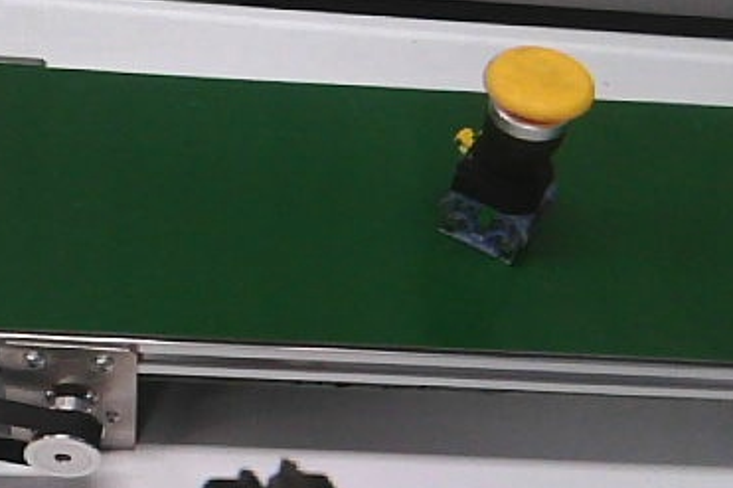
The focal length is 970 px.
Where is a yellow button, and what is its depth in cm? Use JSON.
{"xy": [538, 83], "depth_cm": 33.6}
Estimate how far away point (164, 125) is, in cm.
41.5
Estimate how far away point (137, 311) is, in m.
0.350
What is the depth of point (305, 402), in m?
0.418
